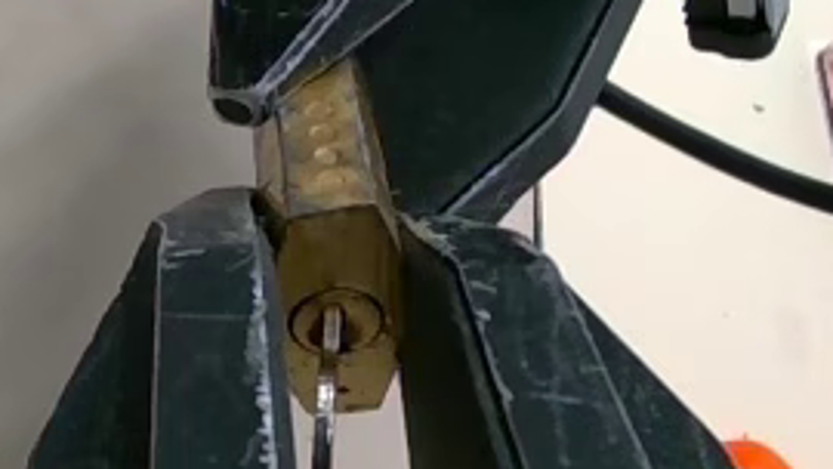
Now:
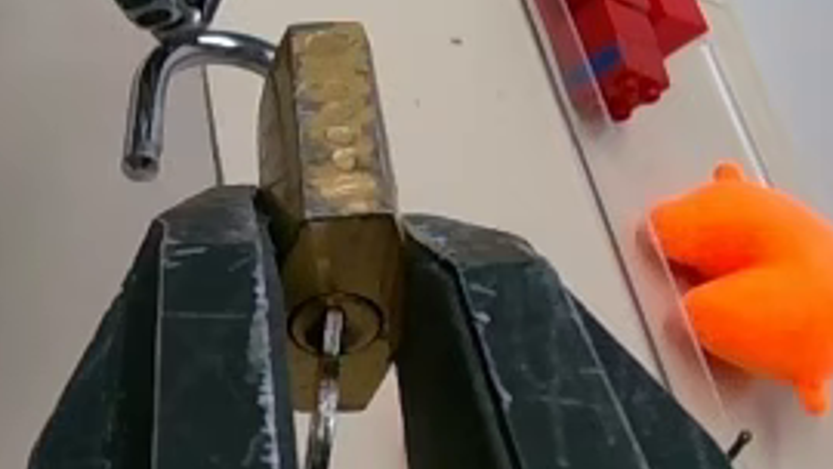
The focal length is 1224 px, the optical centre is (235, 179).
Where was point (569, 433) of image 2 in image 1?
on the gripper
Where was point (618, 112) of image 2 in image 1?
out of view
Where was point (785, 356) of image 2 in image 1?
out of view
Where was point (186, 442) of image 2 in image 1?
on the gripper
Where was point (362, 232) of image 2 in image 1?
on the gripper
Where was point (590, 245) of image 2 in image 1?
out of view
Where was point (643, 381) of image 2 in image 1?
on the gripper
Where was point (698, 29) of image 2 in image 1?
out of view
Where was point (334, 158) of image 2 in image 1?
on the gripper
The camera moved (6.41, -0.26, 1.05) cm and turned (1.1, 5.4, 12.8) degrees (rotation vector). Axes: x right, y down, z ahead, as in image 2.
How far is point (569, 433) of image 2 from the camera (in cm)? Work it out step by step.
Same point in image 1: it moves with the camera, so can't triangulate
Depth by eye ≈ 6.8 cm
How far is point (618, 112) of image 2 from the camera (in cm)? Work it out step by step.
Same point in image 1: out of view, so can't triangulate
Depth by eye ≈ 51.0 cm
